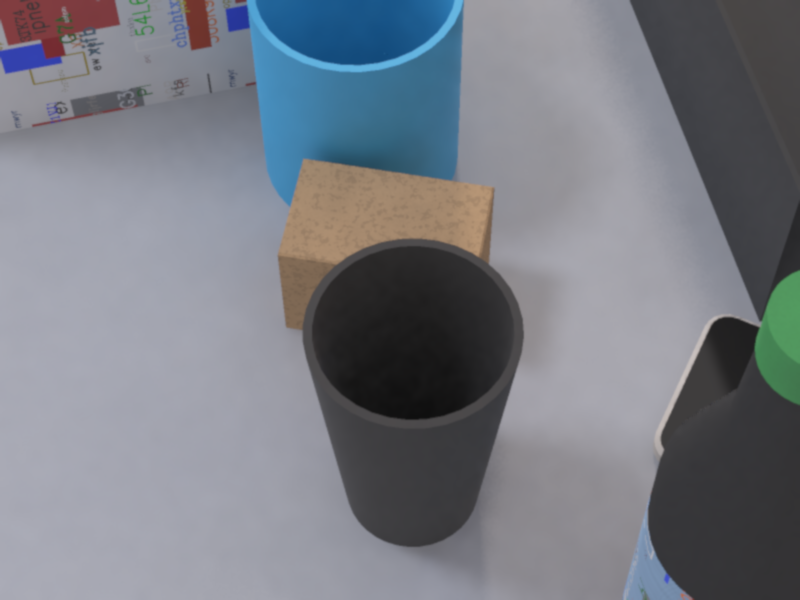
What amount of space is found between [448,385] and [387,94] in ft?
0.35

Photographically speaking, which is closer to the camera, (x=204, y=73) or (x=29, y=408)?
(x=29, y=408)

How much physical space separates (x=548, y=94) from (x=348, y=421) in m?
0.25

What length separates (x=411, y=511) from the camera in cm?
60.1

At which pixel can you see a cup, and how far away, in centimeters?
[412,364], 62.3 centimeters

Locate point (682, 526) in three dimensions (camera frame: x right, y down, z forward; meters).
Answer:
(0.078, 0.063, 0.483)

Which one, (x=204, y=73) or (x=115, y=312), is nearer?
(x=115, y=312)

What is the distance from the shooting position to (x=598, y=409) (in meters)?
0.67

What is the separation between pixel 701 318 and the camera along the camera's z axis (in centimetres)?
68.6

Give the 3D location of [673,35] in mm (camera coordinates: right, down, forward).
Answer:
(112, -109, 720)

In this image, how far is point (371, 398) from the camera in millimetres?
631

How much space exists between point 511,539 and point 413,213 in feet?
0.41

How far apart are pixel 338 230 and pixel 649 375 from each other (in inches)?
5.26

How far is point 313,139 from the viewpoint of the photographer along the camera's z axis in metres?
0.66

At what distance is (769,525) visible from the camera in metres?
0.46

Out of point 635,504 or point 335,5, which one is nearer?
point 635,504

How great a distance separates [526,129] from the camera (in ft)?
2.41

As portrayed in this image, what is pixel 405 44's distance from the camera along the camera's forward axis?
720 millimetres
